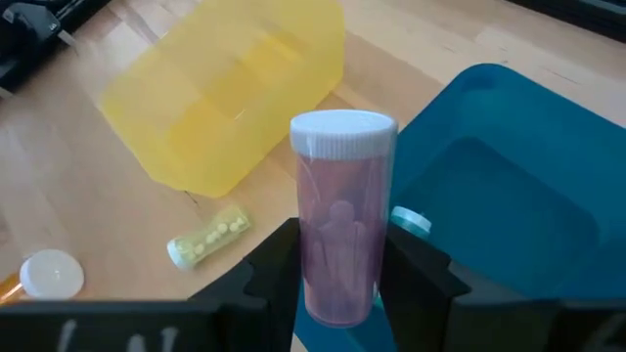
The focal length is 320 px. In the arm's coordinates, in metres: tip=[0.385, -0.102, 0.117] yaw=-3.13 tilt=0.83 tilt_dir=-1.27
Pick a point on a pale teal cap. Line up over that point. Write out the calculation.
Pale teal cap: at (412, 220)
Going straight down, the gripper lands at: (343, 229)
Gap right in the image ~ 0.024 m
Gap up in the image ~ 0.031 m
Image right, in the arm's axes = (cos(yaw), sin(yaw)) = (cos(-3.13), sin(-3.13)) = (-1.000, -0.012)
Image up, in the arm's axes = (-sin(yaw), cos(yaw)) = (0.012, -1.000)
Move = gap right * image right + gap up * image up = 0.024 * (-1.000, -0.012) + 0.031 * (0.012, -1.000) = (-0.024, -0.031) m
Target = tip + move = (0.385, -0.102) + (-0.024, -0.031) = (0.361, -0.133) m
Length of the move = sqrt((-0.024)**2 + (-0.031)**2) = 0.039 m
Lined up before the move (within 0.02 m)? 0.039 >= 0.02, so no
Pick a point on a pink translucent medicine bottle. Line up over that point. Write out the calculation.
Pink translucent medicine bottle: at (342, 210)
Going straight down, the gripper lands at: (343, 229)
Gap right in the image ~ 0.006 m
Gap up in the image ~ -0.003 m
Image right, in the arm's axes = (cos(yaw), sin(yaw)) = (cos(-3.13), sin(-3.13)) = (-1.000, -0.012)
Image up, in the arm's axes = (-sin(yaw), cos(yaw)) = (0.012, -1.000)
Move = gap right * image right + gap up * image up = 0.006 * (-1.000, -0.012) + (-0.003) * (0.012, -1.000) = (-0.006, 0.003) m
Target = tip + move = (0.385, -0.102) + (-0.006, 0.003) = (0.379, -0.099) m
Length of the move = sqrt((-0.006)**2 + 0.003**2) = 0.007 m
Lined up before the move (within 0.02 m)? 0.007 < 0.02, so yes
